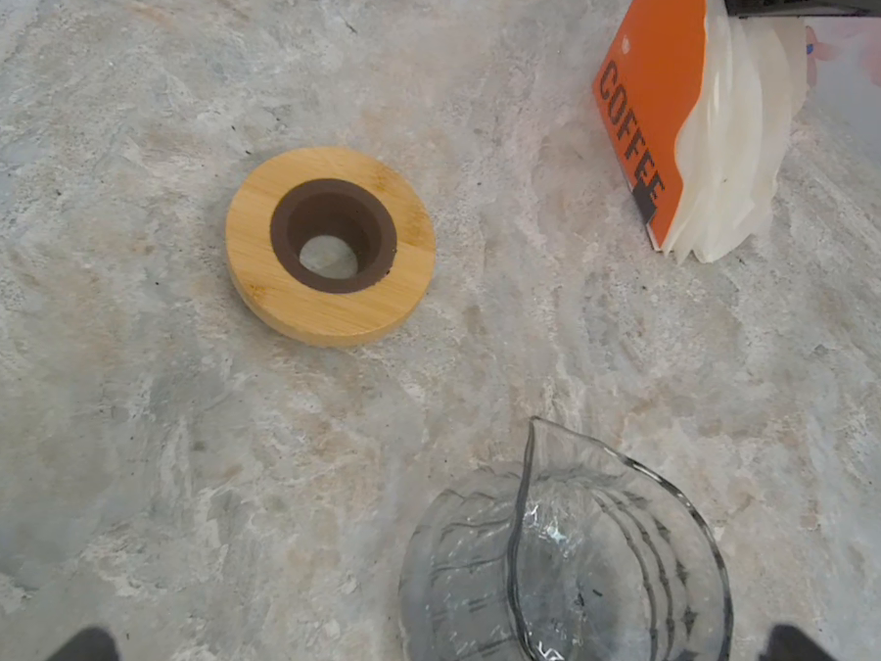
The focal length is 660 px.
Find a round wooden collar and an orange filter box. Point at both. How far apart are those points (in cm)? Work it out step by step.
Round wooden collar: at (308, 193), depth ~ 32.3 cm
Orange filter box: at (647, 87), depth ~ 38.9 cm
Gap in the image plane ~ 19.8 cm
Depth gap = 38.9 - 32.3 = 6.6 cm
Total distance = sqrt(gap in the image plane**2 + depth gap**2) = sqrt(19.8**2 + 6.6**2) = 20.9 cm
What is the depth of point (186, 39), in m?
0.380
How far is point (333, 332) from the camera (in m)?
0.294
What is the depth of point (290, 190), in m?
0.322
